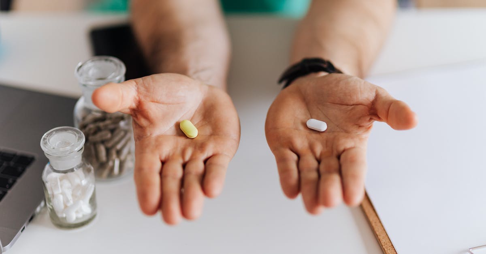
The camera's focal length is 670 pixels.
[request] From the camera, how far is the black watch at (306, 69)?
[reply] 26 in
[request] Can you tell me whether point (57, 206) or point (427, 124) is closer to the camera?
[reply] point (57, 206)
[request] In this image, is the jar lid at (100, 71) over 10 in away from the camera? Return a boolean.
[reply] true
[request] Which object has the greater depth, point (214, 174) or point (459, 131)?
[reply] point (459, 131)
